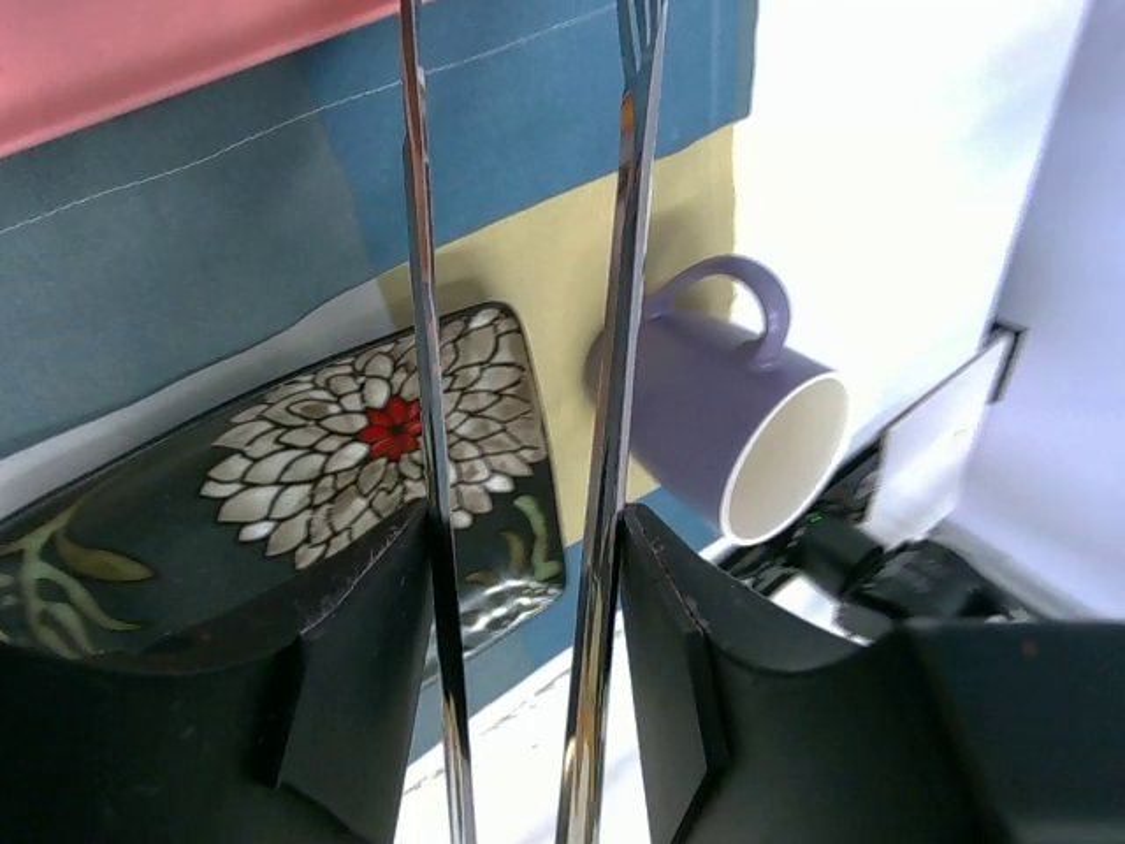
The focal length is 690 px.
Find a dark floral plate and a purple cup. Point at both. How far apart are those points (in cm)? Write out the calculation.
Dark floral plate: at (275, 479), depth ≈ 25.2 cm
Purple cup: at (740, 421), depth ≈ 25.6 cm
Gap across the image ≈ 17.3 cm
Depth gap = 25.6 - 25.2 = 0.4 cm
Total distance = √(gap across the image² + depth gap²) = √(17.3² + 0.4²) = 17.3 cm
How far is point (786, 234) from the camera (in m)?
0.369
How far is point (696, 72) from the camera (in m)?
0.278
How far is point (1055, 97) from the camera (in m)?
0.471
